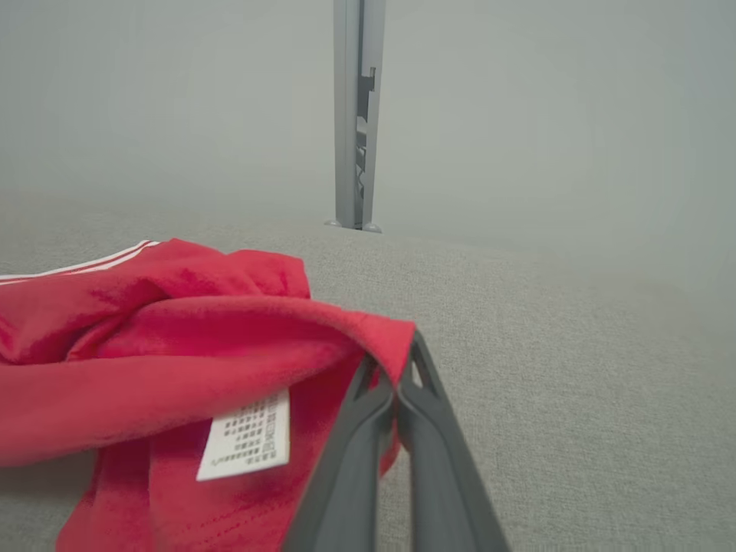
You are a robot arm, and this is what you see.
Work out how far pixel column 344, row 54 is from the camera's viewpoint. about 582 mm
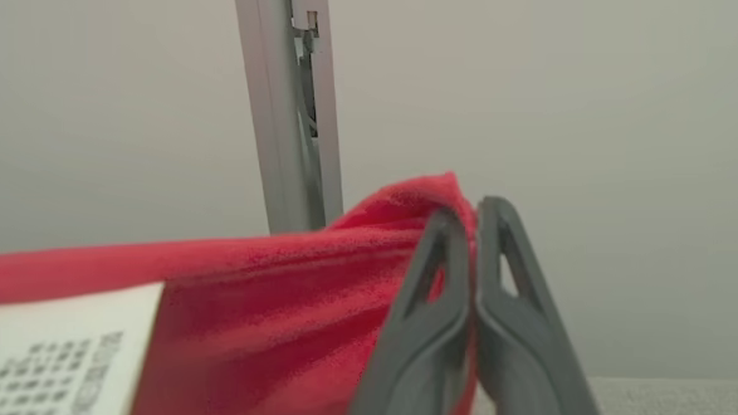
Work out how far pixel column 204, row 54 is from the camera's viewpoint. about 523 mm
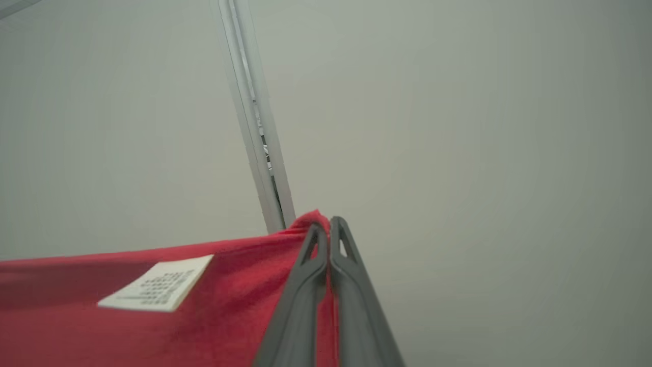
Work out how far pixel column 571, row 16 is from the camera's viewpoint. about 458 mm
